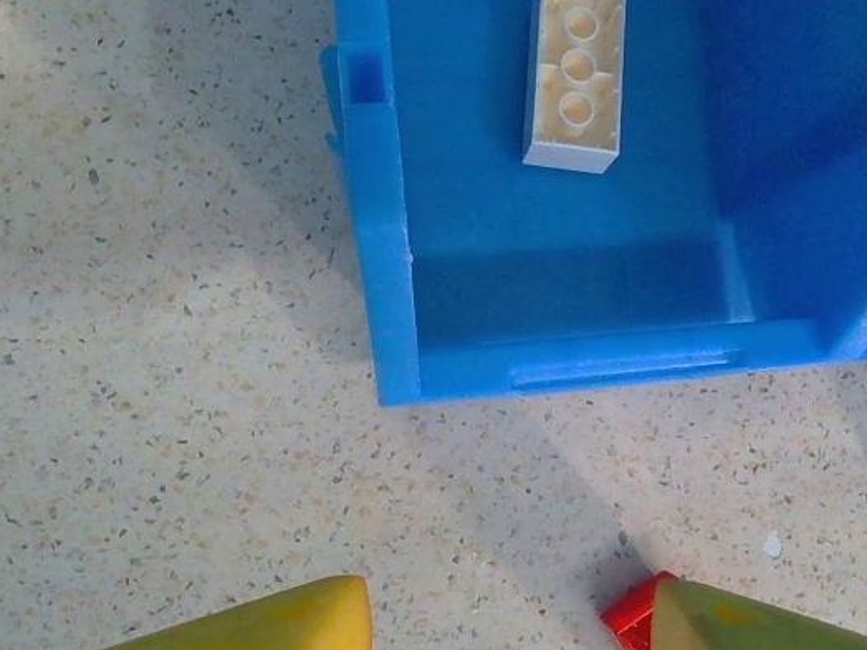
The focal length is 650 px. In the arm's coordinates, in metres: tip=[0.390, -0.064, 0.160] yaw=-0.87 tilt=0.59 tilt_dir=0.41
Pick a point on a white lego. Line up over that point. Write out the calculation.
White lego: pixel (579, 15)
Where the gripper would land: (436, 506)
Error right in the picture ~ 0.046 m
Error up in the picture ~ 0.177 m
Picture right, in the arm's axes = (cos(yaw), sin(yaw)) = (cos(-0.87), sin(-0.87)) = (0.645, -0.764)
Picture up, in the arm's axes = (-sin(yaw), cos(yaw)) = (0.764, 0.645)
Move = error right * picture right + error up * picture up = 0.046 * (0.645, -0.764) + 0.177 * (0.764, 0.645) = (0.165, 0.079) m
Target = tip + move = (0.390, -0.064) + (0.165, 0.079) = (0.555, 0.015) m
Length of the move = sqrt(0.165**2 + 0.079**2) = 0.183 m
Lined up to begin with (within 0.02 m)? 0.183 >= 0.02, so no
